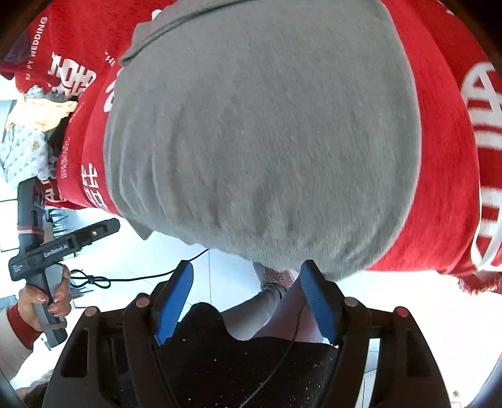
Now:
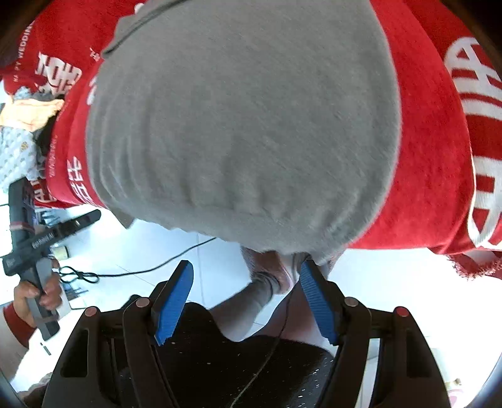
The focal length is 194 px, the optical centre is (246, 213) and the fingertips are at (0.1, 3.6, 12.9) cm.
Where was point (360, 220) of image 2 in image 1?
[375, 250]
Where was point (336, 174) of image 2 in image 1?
[358, 210]
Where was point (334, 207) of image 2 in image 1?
[354, 239]
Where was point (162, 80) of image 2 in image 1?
[188, 98]
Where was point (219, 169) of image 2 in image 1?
[248, 197]
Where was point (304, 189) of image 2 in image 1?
[328, 221]
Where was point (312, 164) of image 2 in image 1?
[336, 199]
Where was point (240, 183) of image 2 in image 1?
[268, 212]
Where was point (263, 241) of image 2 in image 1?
[285, 264]
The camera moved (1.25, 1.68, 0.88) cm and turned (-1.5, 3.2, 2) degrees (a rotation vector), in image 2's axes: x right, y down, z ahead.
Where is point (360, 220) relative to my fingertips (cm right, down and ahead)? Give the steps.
In image 1: (375, 250)
Lens distortion: too large to triangulate
Estimated depth ≈ 12.2 cm
Right of the camera ≈ 8.1 cm
Down from the camera ≈ 0.5 cm
From the fingertips = (right, down, depth) − fingertips = (8.1, 0.5, 12.2) − (0.1, 3.6, 12.9) = (8.0, -3.1, -0.7) cm
Between the fingers? no
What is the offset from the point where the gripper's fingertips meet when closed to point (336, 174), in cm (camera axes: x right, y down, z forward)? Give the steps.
In image 1: (358, 210)
Lens distortion: too large to triangulate
Estimated depth ≈ 11.4 cm
Right of the camera ≈ 5.8 cm
Down from the camera ≈ -2.5 cm
From the fingertips = (right, down, depth) − fingertips = (5.8, -2.5, 11.4) − (0.1, 3.6, 12.9) = (5.7, -6.1, -1.5) cm
Between the fingers? no
